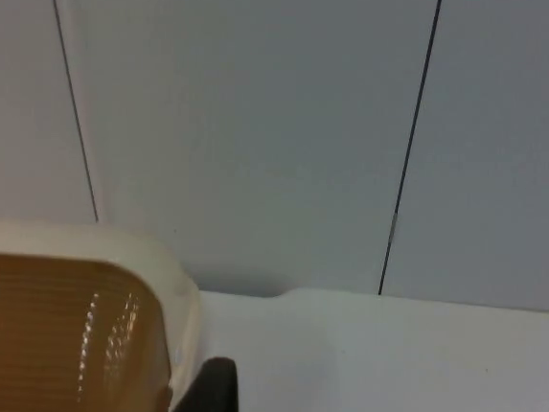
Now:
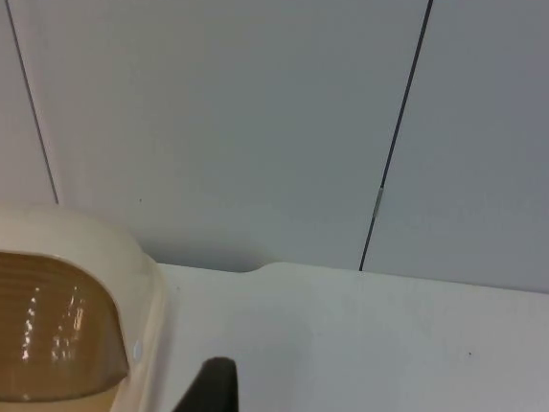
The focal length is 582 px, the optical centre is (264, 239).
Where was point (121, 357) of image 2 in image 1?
[164, 360]
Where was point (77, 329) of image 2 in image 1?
[129, 330]
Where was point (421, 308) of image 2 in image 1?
[439, 328]
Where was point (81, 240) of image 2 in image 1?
[131, 253]
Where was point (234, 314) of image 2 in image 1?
[262, 335]
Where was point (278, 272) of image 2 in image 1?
[302, 297]
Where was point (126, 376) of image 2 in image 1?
[169, 377]
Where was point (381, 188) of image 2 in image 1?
[397, 214]
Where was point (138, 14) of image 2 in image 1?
[177, 64]
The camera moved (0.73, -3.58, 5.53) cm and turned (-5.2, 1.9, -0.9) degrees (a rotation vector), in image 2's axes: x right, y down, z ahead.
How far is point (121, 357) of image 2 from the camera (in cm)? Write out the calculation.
Same point in image 1: (164, 360)
Lens distortion: small
Corrected for the turn = (164, 360) rotated by (5.2, -1.9, 0.9) degrees = (144, 305)
Shift in y = 305 - 357 = -52 px
Pixels from centre = 305 - 239 = 66 px
Depth = (focal length * move down - pixels from centre * move ahead) / shift = (582 * (-3.58) - 66 * 5.53) / (-52) = (-2083.56 - 364.98) / (-52) = -2448.54 / (-52) = 47.1 cm
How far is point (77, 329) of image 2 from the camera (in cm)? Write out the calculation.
Same point in image 1: (129, 330)
Lens distortion: small
Corrected for the turn = (129, 330) rotated by (5.2, -1.9, 0.9) degrees = (109, 275)
Shift in y = 275 - 329 = -54 px
Pixels from centre = 275 - 239 = 36 px
Depth = (focal length * move down - pixels from centre * move ahead) / shift = (582 * (-3.58) - 36 * 5.53) / (-54) = (-2083.56 - 199.08) / (-54) = -2282.64 / (-54) = 42.3 cm
